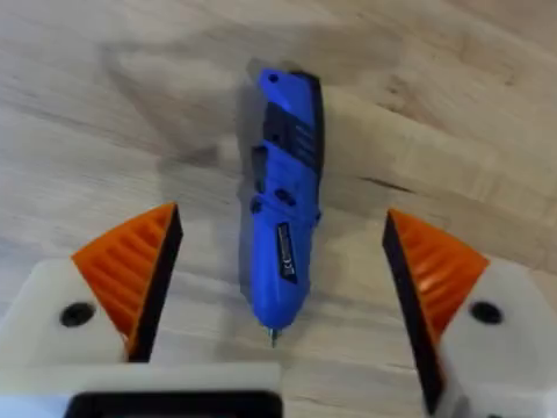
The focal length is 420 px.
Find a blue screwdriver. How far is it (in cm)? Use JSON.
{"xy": [289, 151], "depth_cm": 30.1}
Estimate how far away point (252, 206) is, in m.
0.319
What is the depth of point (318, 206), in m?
0.356
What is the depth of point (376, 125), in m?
0.347
